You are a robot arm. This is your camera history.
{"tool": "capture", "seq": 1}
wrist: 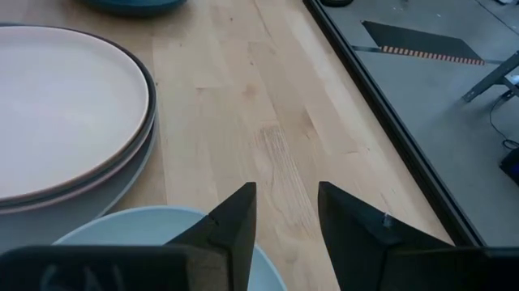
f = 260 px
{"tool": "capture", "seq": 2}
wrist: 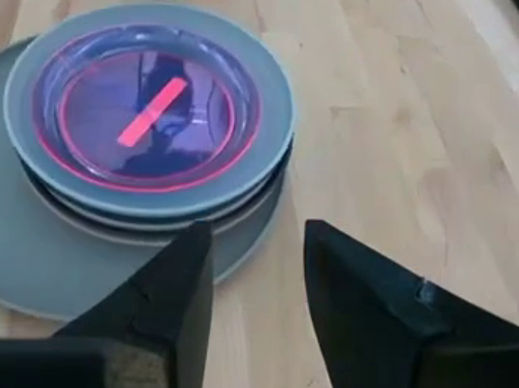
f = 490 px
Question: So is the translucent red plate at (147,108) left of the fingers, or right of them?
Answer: left

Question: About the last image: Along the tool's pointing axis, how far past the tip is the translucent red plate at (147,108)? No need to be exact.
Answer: 229mm

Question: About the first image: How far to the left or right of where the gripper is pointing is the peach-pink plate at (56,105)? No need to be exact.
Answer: 194mm left

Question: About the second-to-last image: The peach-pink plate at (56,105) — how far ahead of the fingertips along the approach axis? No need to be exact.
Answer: 136mm

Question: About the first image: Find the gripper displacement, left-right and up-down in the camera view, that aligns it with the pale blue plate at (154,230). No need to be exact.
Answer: 93mm left / 77mm down

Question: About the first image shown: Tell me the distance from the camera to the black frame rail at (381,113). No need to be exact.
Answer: 376mm

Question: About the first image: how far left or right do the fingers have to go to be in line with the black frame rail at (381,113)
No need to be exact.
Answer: 163mm right

